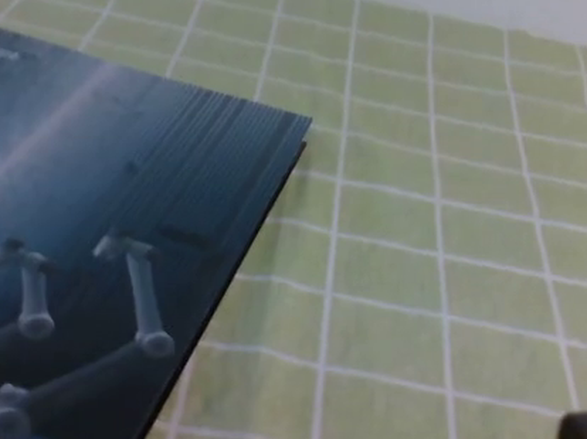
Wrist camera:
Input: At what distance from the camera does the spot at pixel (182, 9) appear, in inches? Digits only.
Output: 19.4
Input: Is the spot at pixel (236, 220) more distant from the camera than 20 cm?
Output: Yes.
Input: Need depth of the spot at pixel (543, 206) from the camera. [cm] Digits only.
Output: 41.0
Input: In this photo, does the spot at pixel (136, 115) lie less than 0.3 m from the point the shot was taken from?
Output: No.
